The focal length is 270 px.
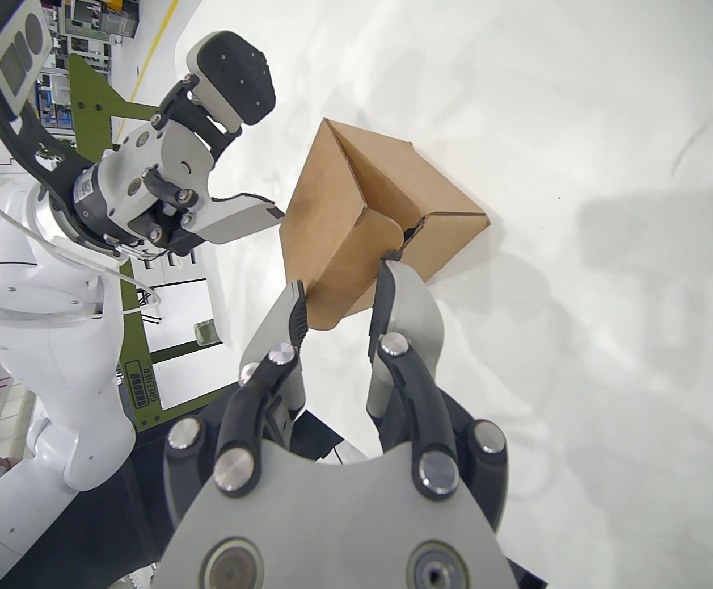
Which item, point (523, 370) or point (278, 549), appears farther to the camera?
point (523, 370)

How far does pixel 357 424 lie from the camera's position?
0.319 m

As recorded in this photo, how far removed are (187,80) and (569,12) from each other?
212mm

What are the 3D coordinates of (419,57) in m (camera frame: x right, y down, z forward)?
(0.042, -0.158, 0.170)

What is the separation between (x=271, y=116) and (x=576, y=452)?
1.314 ft

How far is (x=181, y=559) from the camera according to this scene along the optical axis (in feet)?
0.149

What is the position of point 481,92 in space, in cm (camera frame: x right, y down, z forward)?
(7.3, -11.8, 15.2)

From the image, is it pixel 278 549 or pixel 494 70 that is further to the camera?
pixel 494 70

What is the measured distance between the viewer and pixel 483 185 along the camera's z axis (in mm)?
166

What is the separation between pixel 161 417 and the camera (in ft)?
1.888

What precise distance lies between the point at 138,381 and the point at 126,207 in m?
0.565

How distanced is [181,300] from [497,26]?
3.773m

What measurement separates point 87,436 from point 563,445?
0.482 metres

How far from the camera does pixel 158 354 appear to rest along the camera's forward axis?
0.809m

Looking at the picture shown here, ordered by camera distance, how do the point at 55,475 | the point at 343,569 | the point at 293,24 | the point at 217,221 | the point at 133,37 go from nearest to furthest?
the point at 343,569 < the point at 217,221 < the point at 293,24 < the point at 55,475 < the point at 133,37

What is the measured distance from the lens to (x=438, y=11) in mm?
153

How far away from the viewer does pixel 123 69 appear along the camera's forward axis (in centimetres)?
351.8

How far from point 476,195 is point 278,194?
234 mm

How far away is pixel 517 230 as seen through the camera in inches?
6.27

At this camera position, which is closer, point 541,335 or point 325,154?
point 325,154

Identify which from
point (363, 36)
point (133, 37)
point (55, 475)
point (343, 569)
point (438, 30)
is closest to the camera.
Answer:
point (343, 569)

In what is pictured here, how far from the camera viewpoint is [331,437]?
2.890 ft

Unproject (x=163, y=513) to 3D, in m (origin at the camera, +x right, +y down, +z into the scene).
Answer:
(-0.443, 0.504, 0.582)
